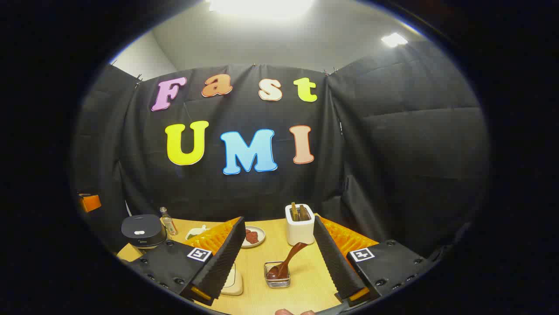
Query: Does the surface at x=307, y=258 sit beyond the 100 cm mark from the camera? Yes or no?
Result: no
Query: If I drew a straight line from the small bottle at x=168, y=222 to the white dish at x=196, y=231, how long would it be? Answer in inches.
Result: Roughly 6.8 in.
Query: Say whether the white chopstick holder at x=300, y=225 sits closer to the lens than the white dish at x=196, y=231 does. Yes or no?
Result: yes
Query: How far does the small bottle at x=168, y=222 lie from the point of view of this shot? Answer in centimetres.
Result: Roughly 49.8 cm from the viewpoint.
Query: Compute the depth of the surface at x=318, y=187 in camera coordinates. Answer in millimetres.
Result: 1014 mm.
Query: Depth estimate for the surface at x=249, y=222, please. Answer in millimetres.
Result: Its depth is about 765 mm.
